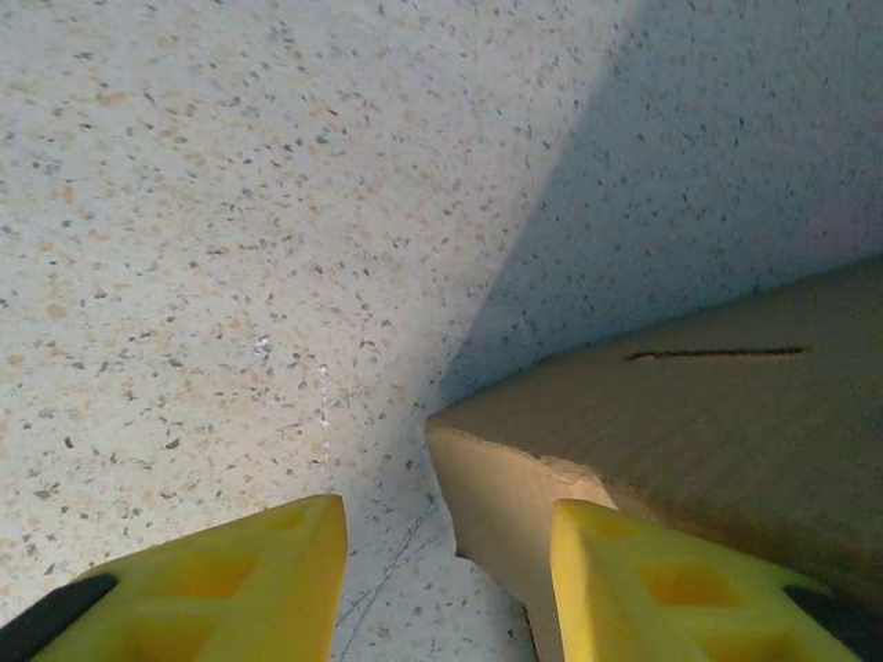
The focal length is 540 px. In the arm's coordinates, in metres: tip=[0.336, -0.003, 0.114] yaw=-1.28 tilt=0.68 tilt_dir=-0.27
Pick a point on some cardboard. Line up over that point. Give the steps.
Cardboard: pixel (704, 454)
Where the gripper would land: (335, 452)
Gap right in the image ≈ 0.044 m
Gap up in the image ≈ 0.012 m
Image right, in the arm's axes = (cos(yaw), sin(yaw)) = (cos(-1.28), sin(-1.28)) = (0.287, -0.958)
Image up, in the arm's axes = (-sin(yaw), cos(yaw)) = (0.958, 0.287)
Move = gap right × image right + gap up × image up = 0.044 × (0.287, -0.958) + 0.012 × (0.958, 0.287) = (0.024, -0.039) m
Target = tip + move = (0.336, -0.003) + (0.024, -0.039) = (0.360, -0.042) m
Length of the move = √(0.024² + (-0.039)²) = 0.046 m
Lined up before moving (within 0.02 m)? 0.046 ≥ 0.02, so no
